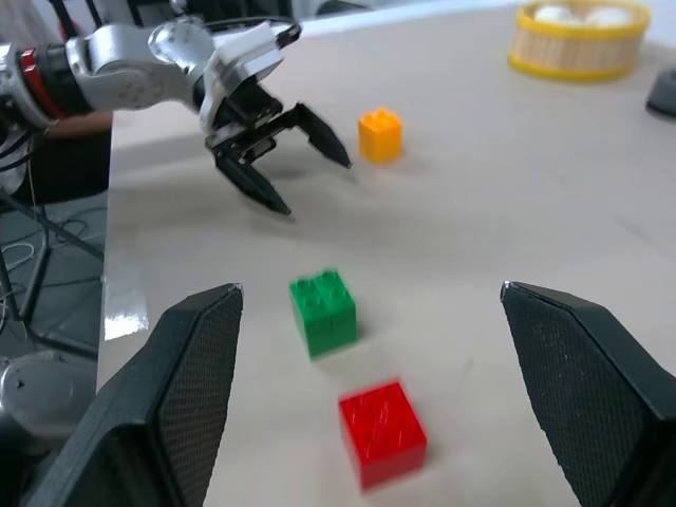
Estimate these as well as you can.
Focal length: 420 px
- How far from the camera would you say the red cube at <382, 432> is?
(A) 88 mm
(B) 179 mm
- (B) 179 mm
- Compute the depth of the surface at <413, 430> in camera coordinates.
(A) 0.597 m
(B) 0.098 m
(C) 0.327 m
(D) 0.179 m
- (D) 0.179 m
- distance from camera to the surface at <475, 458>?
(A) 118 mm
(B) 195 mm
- (B) 195 mm
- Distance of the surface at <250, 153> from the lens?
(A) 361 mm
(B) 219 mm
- (A) 361 mm
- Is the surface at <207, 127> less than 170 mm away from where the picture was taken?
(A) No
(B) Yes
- (A) No
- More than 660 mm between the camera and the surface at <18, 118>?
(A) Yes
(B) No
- (B) No
